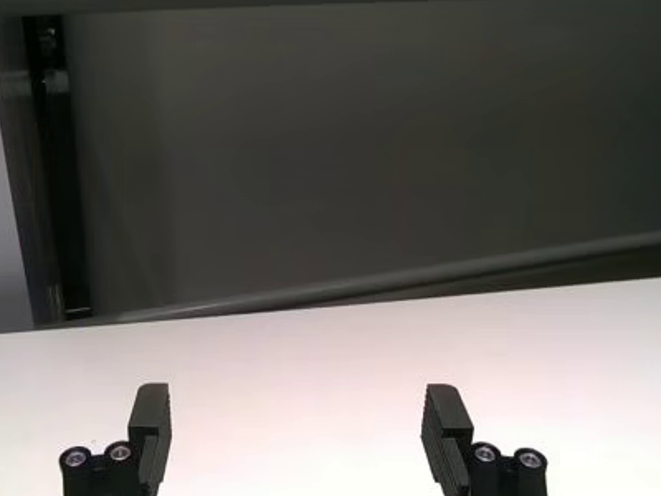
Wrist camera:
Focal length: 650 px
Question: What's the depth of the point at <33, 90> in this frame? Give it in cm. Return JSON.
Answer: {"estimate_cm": 77.4}

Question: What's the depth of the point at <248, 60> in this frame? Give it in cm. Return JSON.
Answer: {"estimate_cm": 82.5}

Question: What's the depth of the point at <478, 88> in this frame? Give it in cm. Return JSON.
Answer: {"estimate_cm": 96.3}

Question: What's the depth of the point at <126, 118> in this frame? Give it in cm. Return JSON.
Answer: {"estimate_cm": 80.6}

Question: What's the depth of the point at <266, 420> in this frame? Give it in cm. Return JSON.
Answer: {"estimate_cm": 34.8}

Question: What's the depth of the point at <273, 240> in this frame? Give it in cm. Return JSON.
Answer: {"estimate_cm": 93.5}

